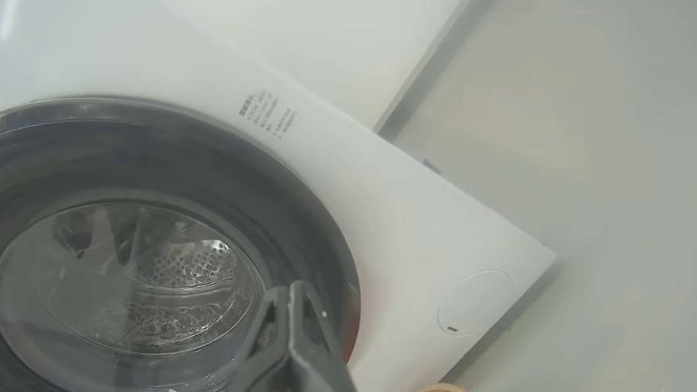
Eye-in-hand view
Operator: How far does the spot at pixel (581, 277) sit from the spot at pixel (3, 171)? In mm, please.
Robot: ~633 mm
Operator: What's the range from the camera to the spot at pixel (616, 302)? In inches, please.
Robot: ~18.8 in
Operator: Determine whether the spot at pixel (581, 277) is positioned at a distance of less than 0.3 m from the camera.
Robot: no
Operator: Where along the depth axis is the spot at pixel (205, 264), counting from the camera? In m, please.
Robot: ~0.454 m
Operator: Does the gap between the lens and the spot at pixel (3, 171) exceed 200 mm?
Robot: yes
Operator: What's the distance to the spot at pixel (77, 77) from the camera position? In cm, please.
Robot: ~29.1 cm
